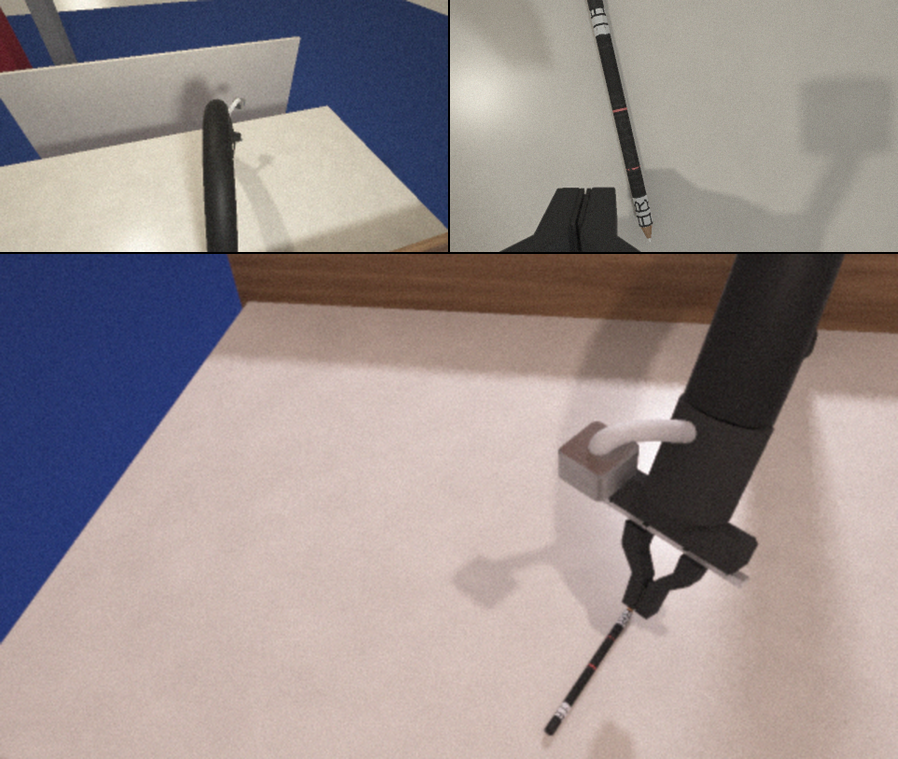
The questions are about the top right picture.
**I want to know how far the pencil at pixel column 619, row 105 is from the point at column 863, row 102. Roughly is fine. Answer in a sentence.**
The real-world distance between the pencil at pixel column 619, row 105 and the point at column 863, row 102 is approximately 136 mm.

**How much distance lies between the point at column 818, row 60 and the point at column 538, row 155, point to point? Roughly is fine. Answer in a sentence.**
The 3D distance between the point at column 818, row 60 and the point at column 538, row 155 comes to 164 mm.

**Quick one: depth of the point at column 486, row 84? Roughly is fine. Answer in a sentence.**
Seen from the camera, the point at column 486, row 84 lies at a depth of 197 mm.

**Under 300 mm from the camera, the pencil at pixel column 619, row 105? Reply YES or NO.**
YES.

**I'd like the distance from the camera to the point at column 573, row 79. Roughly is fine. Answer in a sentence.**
The point at column 573, row 79 lies at roughly 201 mm from the camera.

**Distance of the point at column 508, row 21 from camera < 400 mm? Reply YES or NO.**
YES.

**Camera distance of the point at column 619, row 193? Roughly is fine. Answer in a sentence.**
The point at column 619, row 193 lies at roughly 207 mm from the camera.

